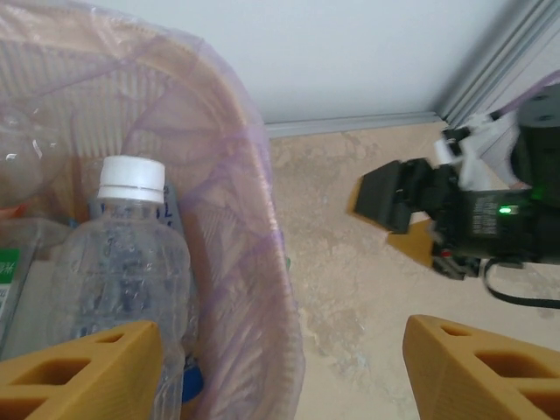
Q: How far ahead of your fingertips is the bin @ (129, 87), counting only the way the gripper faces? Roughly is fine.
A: about 0.15 m
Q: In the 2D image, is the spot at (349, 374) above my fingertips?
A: no
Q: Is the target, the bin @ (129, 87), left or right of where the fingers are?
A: left
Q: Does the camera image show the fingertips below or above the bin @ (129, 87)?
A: below
